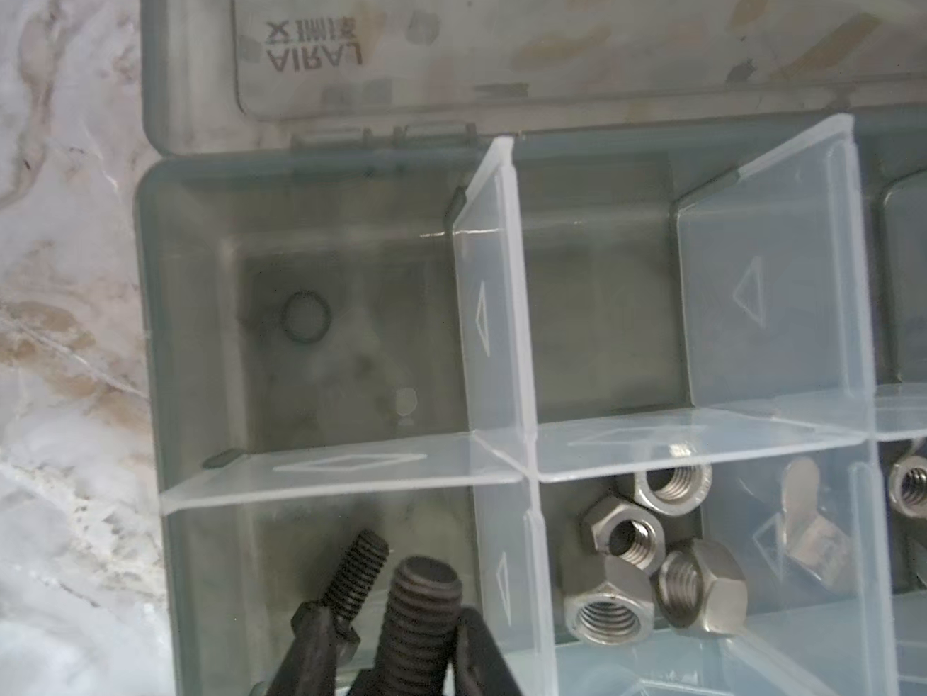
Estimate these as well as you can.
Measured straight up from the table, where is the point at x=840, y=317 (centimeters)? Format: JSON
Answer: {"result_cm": 6}
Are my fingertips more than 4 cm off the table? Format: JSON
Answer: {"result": true}
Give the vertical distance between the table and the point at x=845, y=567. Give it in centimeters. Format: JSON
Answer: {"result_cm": 5}
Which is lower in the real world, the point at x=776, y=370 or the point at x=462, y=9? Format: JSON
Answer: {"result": "point at x=462, y=9"}
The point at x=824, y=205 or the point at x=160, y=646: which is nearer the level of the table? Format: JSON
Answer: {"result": "point at x=160, y=646"}
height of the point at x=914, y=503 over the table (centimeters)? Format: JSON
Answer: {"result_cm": 2}
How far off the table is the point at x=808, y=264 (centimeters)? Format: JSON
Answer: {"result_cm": 5}
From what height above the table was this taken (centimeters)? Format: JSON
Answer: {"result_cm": 15}
